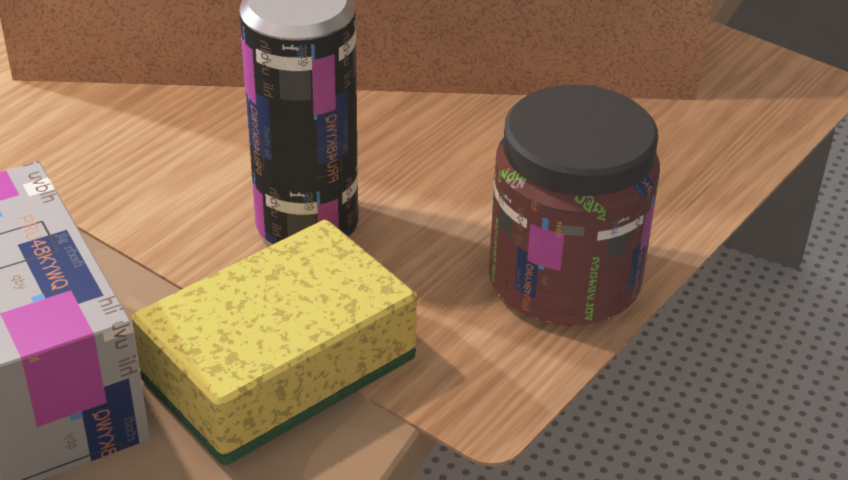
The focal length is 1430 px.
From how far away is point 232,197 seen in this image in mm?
757

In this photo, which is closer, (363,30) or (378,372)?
(378,372)

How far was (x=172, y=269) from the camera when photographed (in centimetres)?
71.2

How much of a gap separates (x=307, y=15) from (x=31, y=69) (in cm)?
25.8

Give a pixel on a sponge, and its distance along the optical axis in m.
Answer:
(275, 339), 0.617 m

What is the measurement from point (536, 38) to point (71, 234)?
1.011ft

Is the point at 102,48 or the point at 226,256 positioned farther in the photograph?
the point at 102,48

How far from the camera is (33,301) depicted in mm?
590

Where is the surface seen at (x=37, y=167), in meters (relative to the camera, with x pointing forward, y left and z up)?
(0.659, 0.178, 0.033)

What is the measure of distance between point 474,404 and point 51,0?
1.144ft

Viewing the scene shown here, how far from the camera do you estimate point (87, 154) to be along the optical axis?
0.783m

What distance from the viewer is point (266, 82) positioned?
0.656 m

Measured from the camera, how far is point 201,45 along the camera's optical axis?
2.685ft

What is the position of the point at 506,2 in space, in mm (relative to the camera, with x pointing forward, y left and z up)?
(796, -46, 132)

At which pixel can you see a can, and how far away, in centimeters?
(301, 113), 66.2 centimeters

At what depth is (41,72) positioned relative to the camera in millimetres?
833

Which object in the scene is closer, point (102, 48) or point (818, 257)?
point (102, 48)

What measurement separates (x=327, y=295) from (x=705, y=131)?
27.9 cm

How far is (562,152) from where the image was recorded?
2.079 ft
